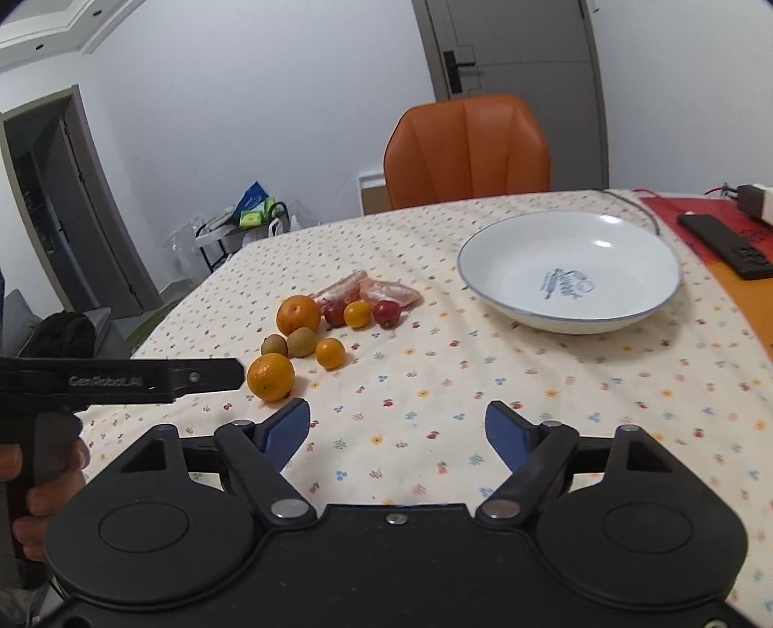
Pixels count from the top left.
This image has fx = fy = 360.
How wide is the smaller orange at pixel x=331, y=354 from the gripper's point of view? about 2.5cm
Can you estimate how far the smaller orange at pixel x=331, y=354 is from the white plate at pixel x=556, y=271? about 22.9cm
